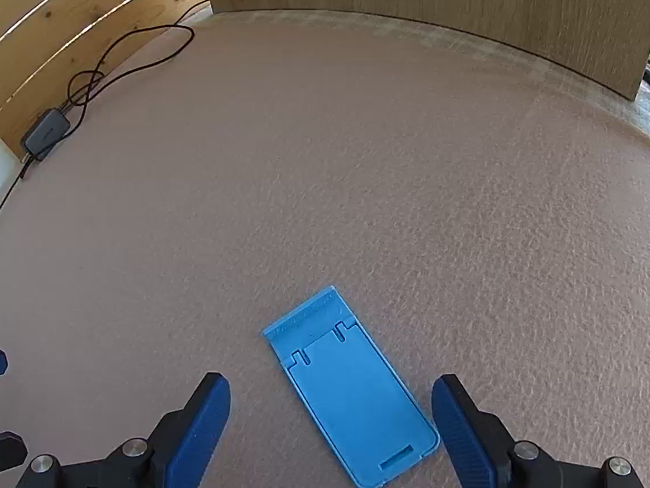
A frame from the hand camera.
Question: I'm about to grab the small blue lid located at (x=360, y=404). How wide is it? Use a full sentence.
Answer: In reality, the small blue lid located at (x=360, y=404) is 3.6 cm wide.

